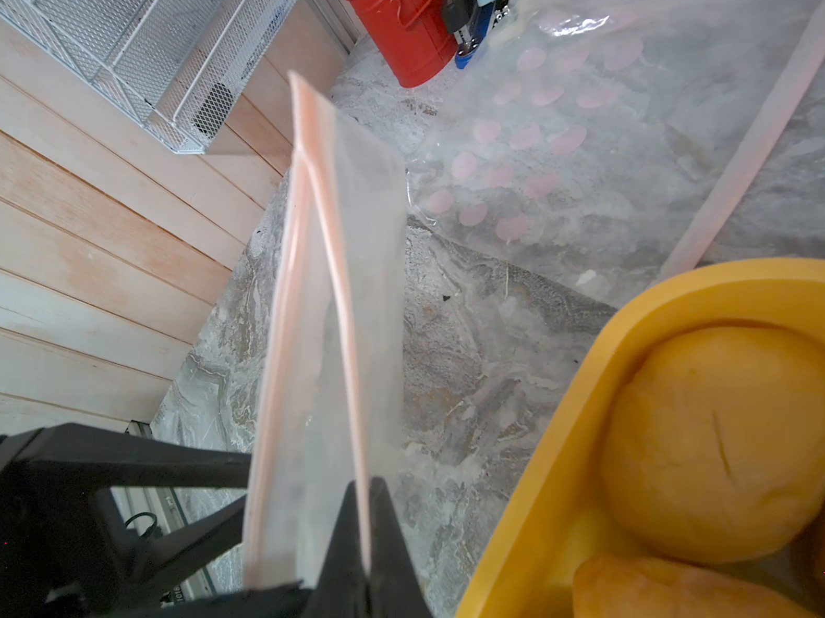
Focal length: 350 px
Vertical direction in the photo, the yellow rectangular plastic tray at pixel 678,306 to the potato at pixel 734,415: down.
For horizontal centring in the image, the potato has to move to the left.
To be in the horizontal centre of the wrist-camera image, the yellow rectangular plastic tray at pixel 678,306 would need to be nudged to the left.
